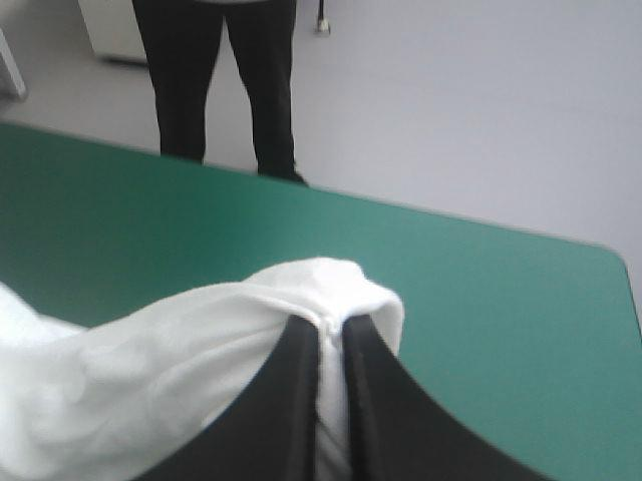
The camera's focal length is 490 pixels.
<question>From where this photo was taken, how far away is pixel (426, 466)? Reply in plain English.</question>
<answer>I'd say 6.1cm.</answer>
<question>Guess how far pixel (556, 318) is from the lens. Reply in plain English.</question>
<answer>66.2cm.</answer>
<question>How far is pixel (598, 327) to pixel (556, 318)? Reply in plain English.</question>
<answer>Somewhere around 5.5cm.</answer>
<question>Quick one: depth of pixel (88, 301)? Reply in plain English.</question>
<answer>Approximately 62.3cm.</answer>
<question>As seen in the photo, which lies farther from the camera: pixel (534, 100) or pixel (598, 327)? Reply in plain English.</question>
<answer>Probably pixel (534, 100).</answer>
